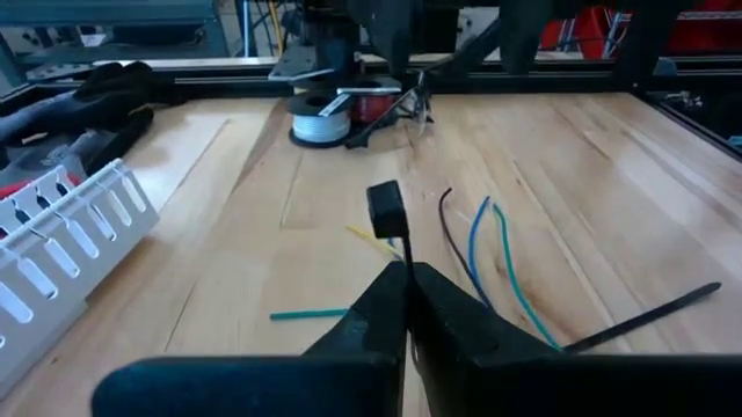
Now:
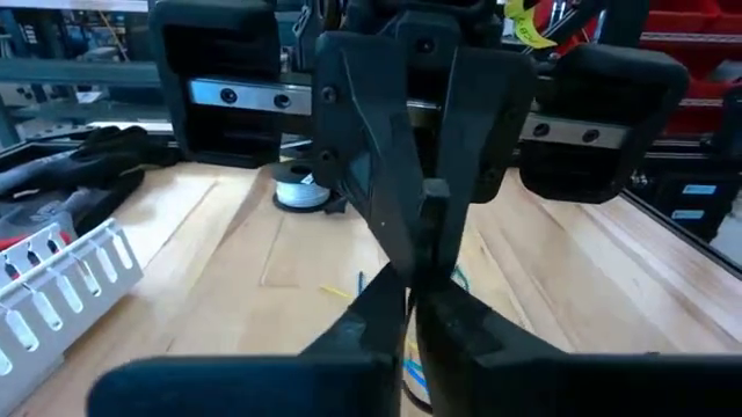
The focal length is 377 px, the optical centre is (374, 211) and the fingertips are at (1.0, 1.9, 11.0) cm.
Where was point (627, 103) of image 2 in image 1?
out of view
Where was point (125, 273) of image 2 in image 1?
[140, 217]
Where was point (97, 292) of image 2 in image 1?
[113, 237]
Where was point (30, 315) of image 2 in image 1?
[44, 262]
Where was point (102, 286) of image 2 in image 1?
[117, 230]
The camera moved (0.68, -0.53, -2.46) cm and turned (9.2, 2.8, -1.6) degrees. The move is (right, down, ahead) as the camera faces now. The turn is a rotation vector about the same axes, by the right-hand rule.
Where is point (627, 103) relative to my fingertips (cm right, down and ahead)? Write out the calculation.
Match in image 1: out of view, so can't triangulate
Estimated depth ≈ 14.1 cm
Right of the camera ≈ 9.6 cm
Down from the camera ≈ -4.1 cm
Offset = (right, down, depth) - fingertips = (9.6, -4.1, 14.1) - (1.0, 1.9, 11.0) = (8.6, -6.0, 3.1) cm
Would the fingertips close on that exact spot? no
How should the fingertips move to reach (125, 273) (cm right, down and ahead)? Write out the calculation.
Match in image 1: (140, 217)
Lens distortion: small
With the camera's turn undone = (140, 217) rotated by (-9.2, -2.8, 1.6) degrees = (109, 272)
Shift in x = 109 - 125 = -16 px
Pixels from centre = 109 - 374 = -265 px
Depth = (focal length × move right - pixels from centre × move ahead) / shift = (377 × 0.68 - (-265) × (-2.46)) / (-16) = (256.36 - 651.9) / (-16) = -395.54 / (-16) = 24.7 cm
Right of the camera ≈ -16.5 cm
Down from the camera ≈ 4.1 cm
Offset = (right, down, depth) - fingertips = (-16.5, 4.1, 24.7) - (1.0, 1.9, 11.0) = (-17.5, 2.2, 13.7) cm
Would the fingertips close on that exact spot? no
